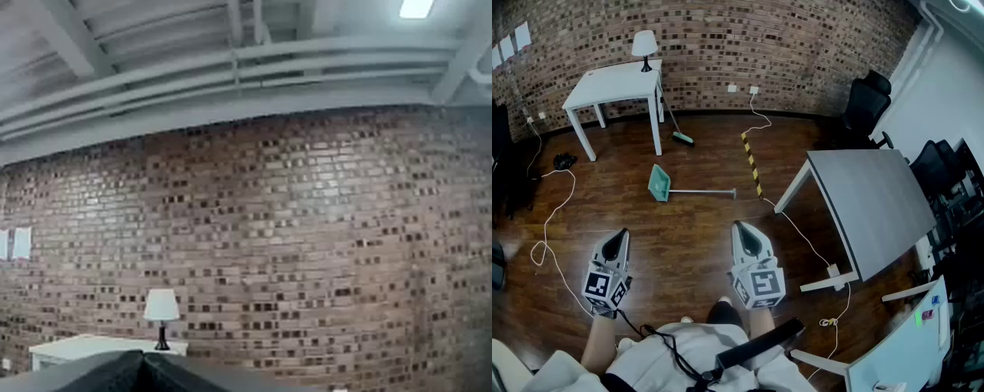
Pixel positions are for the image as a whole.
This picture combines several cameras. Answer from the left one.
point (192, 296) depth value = 1.67 m
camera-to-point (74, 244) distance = 1.71 m
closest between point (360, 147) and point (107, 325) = point (107, 325)
